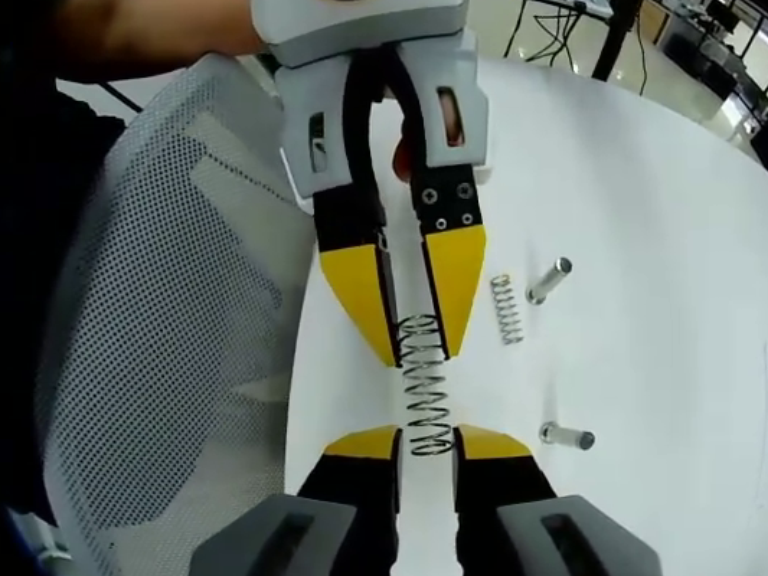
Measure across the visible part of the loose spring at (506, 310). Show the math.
Physical size ≈ 5.4 cm
Edge pixels: (499, 275), (514, 343)
Apparent size = √((514 - 499)² + (343 - 275)²) = 70 px
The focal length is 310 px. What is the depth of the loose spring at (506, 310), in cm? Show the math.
Distance = focal length · physical size / apparent size = 310 · 5.4 / 70 = 23.9 cm
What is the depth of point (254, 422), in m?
0.219
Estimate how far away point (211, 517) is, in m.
0.145
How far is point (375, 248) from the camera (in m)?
0.107
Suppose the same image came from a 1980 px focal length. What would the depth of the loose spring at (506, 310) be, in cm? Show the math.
Distance = focal length · physical size / apparent size = 1980 · 5.4 / 70 = 152.7 cm
